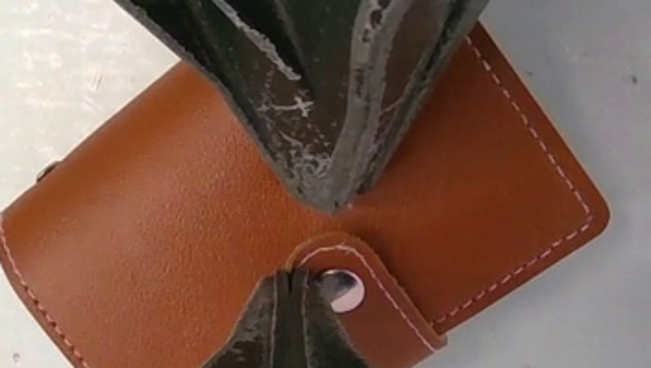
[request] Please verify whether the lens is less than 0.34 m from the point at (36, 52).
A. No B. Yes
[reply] B
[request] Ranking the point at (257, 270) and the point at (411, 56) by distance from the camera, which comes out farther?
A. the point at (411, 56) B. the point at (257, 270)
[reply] B
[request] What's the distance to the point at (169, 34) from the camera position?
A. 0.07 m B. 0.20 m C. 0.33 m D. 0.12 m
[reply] D
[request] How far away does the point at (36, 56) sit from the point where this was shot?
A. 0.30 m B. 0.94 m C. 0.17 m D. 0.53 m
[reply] C
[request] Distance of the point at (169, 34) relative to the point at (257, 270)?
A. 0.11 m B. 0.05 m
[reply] B
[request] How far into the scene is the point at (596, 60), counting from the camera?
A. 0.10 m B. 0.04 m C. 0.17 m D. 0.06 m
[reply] C
